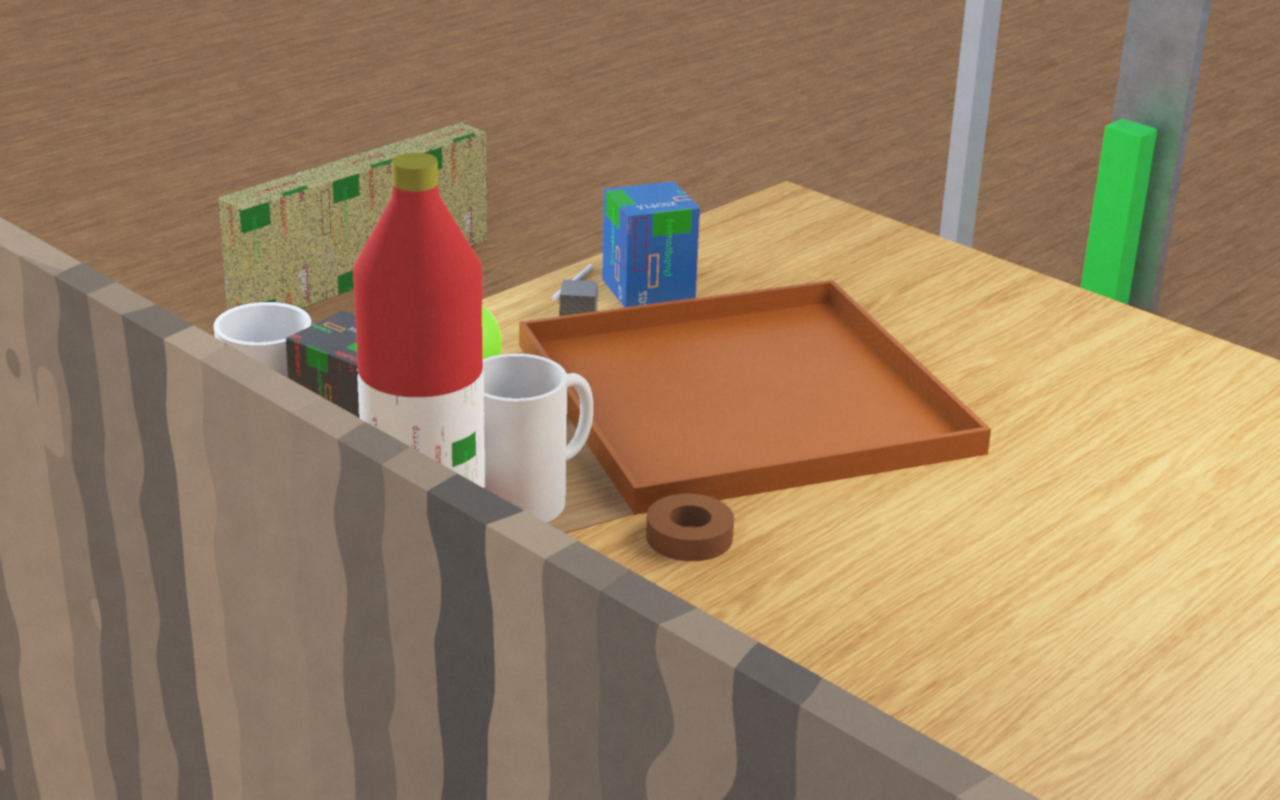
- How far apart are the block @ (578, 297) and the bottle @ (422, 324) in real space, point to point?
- 1.6 feet
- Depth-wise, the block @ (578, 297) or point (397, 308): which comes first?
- point (397, 308)
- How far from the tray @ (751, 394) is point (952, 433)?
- 0.6 feet
